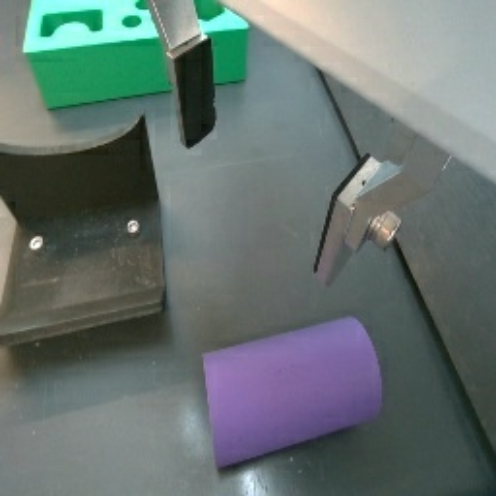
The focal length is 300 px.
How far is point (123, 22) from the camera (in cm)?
32.8
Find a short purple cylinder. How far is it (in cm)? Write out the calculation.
Pixel: (274, 394)
Edge pixels: (209, 411), (378, 368)
Size in the image = sqrt((378 - 209)^2 + (411 - 368)^2) = 174 px
Physical size: about 9.8 cm
Distance = focal length * physical size / size in the image = 300 * 9.8 / 174 = 16.9 cm
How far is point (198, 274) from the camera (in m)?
0.251
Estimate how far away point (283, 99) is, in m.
0.361
